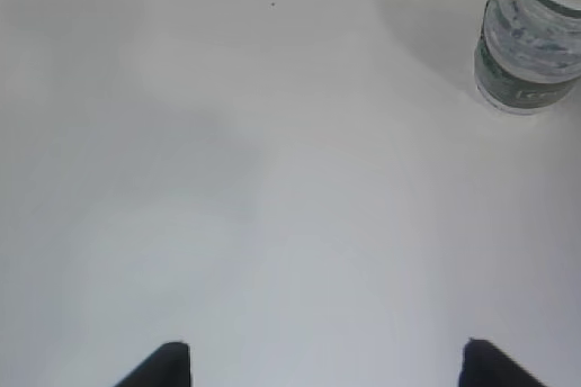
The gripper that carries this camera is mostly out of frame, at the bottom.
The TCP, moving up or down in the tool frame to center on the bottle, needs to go 6.8 cm up.
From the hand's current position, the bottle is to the right.
